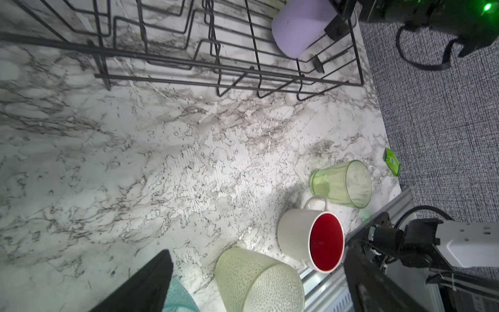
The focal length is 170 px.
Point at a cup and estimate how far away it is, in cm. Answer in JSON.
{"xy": [323, 248], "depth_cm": 30.4}
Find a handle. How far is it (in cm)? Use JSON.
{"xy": [316, 198], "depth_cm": 33.3}
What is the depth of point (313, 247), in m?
0.314
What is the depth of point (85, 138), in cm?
20.2
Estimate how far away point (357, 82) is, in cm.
53.1
